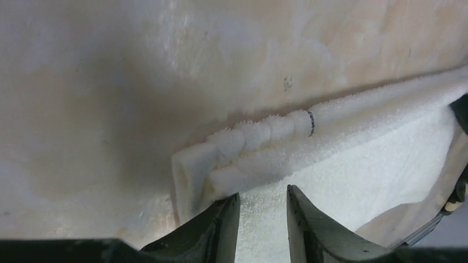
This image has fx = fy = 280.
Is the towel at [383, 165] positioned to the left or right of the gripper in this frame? Right
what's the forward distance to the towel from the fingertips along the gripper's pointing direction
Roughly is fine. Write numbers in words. Sixty-six millimetres
